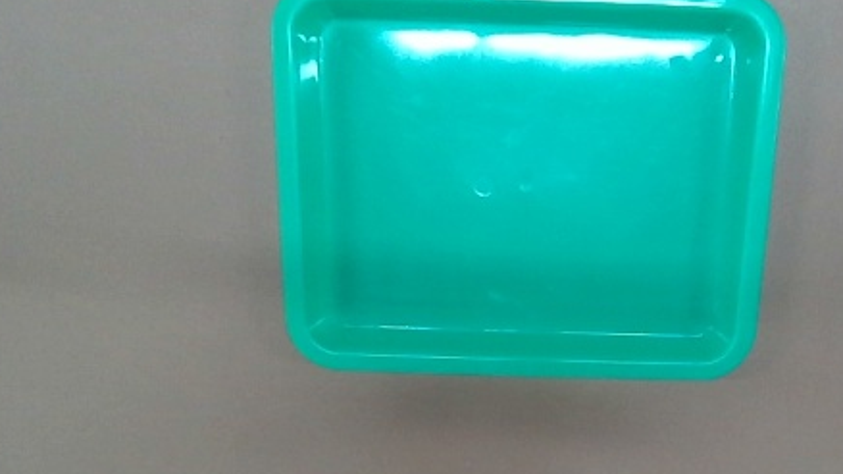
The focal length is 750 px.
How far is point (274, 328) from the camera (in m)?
0.557
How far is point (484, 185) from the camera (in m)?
0.528
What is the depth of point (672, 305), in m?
0.554
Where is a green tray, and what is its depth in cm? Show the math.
Position in the image: (528, 166)
Opposite edges: (279, 171), (770, 184)
Apparent size = √((770 − 279)² + (184 − 171)²) = 491 px
Physical size ≈ 33.0 cm
Depth = focal length × physical size ÷ apparent size = 750 × 33.0 ÷ 491 = 50.4 cm
